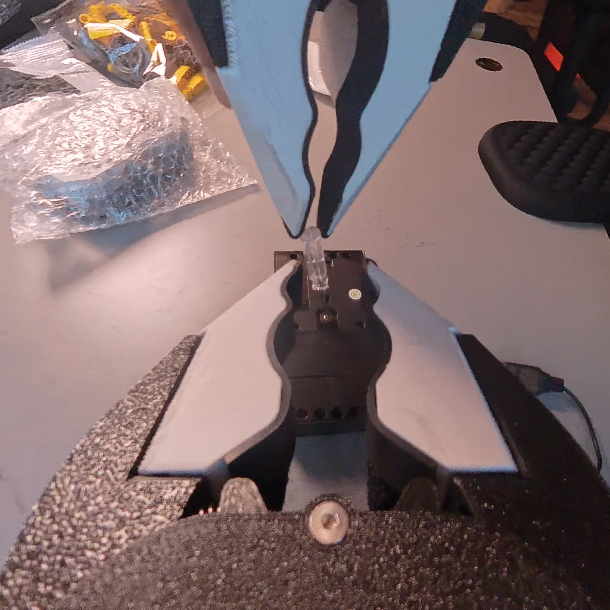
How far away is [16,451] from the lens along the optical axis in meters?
0.174

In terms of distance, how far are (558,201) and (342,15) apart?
24.5cm

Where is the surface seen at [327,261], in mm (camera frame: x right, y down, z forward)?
(15, -27, 211)

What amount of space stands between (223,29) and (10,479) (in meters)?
0.198

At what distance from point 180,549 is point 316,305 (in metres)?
0.148

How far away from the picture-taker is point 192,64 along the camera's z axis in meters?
0.345

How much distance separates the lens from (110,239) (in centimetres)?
24.6

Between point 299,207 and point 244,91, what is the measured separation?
0.132 feet

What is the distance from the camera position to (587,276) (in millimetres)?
240

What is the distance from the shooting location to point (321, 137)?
1.053 feet

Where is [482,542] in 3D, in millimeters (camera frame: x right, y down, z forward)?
(26, 34, 48)

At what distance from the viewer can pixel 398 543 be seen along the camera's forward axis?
49mm

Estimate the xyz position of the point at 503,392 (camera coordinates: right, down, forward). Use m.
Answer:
(0.046, 0.020, 0.075)

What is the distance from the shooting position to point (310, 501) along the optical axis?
16.2 centimetres

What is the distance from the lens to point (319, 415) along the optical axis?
0.526 ft

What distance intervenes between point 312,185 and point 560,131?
1.108 ft

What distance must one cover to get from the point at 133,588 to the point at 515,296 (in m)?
0.251

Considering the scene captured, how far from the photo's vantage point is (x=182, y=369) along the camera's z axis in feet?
0.289
